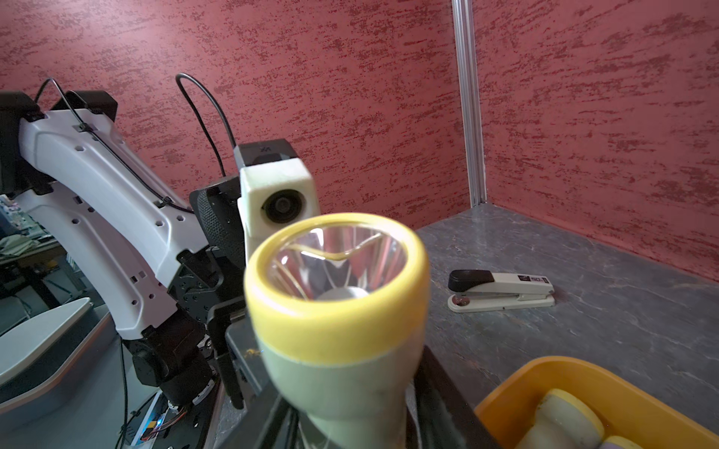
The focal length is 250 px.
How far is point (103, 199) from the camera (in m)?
0.24
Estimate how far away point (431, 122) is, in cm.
71.0
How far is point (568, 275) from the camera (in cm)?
42.6
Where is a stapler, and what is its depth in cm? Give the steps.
Pixel: (488, 290)
Edge pixels: (500, 273), (501, 309)
Size in pixels = sqrt((501 - 500)^2 + (309 - 273)^2) = 36 px
Physical size ≈ 5.5 cm
Depth = focal length * physical size / size in pixels = 250 * 5.5 / 36 = 38.2 cm
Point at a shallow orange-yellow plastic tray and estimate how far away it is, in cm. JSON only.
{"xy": [635, 417], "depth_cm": 21.5}
